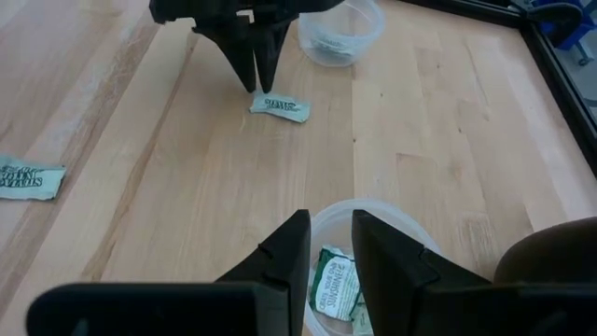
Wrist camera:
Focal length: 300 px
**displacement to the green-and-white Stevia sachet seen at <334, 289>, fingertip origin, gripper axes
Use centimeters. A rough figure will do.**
right 1 / down 11 / forward 8

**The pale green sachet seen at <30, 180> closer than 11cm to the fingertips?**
no

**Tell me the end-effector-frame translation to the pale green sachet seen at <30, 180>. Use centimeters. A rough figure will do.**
left 22 / down 3 / forward 12

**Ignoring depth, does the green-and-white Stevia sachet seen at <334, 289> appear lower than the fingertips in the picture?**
yes

